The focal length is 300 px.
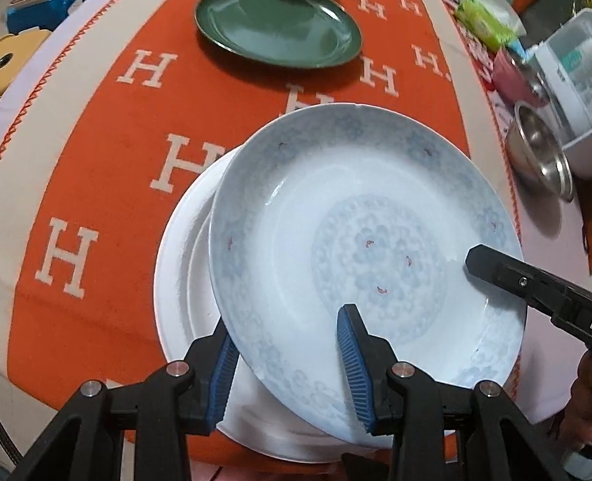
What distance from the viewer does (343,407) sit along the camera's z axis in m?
0.116

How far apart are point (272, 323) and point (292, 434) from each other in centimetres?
8.4

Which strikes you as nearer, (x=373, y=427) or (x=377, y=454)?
(x=373, y=427)

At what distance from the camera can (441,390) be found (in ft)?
0.236

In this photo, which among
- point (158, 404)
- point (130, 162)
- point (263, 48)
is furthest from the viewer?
point (263, 48)

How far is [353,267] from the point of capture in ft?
0.472

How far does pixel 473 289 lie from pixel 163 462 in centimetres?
17.2

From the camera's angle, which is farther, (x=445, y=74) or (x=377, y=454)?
(x=445, y=74)

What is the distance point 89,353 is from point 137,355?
34 mm

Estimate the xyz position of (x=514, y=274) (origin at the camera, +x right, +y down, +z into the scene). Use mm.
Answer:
(118, 19, 129)

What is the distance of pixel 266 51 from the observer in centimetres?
23.7

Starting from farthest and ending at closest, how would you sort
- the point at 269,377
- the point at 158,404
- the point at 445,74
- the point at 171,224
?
1. the point at 445,74
2. the point at 171,224
3. the point at 269,377
4. the point at 158,404

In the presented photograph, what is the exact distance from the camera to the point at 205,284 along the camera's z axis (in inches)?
6.57

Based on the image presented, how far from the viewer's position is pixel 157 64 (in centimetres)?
21.0

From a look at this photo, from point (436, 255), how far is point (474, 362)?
0.065 m

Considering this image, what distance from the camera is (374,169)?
16.4 centimetres

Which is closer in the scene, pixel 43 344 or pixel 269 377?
pixel 269 377

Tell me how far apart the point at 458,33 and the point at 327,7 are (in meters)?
0.306

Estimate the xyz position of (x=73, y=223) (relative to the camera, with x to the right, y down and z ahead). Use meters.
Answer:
(-0.150, -0.012, 0.161)

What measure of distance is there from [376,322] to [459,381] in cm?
6.0

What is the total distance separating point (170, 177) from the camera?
0.189 metres

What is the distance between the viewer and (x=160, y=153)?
19.1 cm

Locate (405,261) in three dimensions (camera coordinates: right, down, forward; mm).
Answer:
(59, 11, 152)
